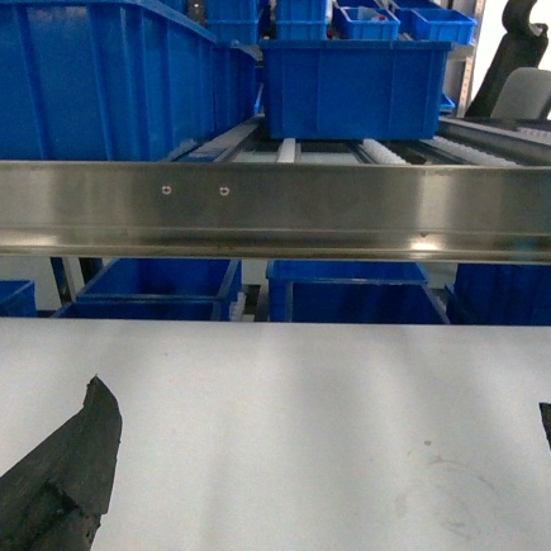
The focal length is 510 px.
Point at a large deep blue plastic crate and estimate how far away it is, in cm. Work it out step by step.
Pixel: (333, 90)
Edge pixels: (266, 89), (441, 89)
Size in the image = 441 - 266 = 175 px
Physical size ≈ 31.6 cm
Depth = focal length · physical size / size in the image = 510 · 31.6 / 175 = 92.1 cm
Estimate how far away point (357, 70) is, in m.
0.909
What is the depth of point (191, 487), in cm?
39.7
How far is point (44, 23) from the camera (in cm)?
46.4
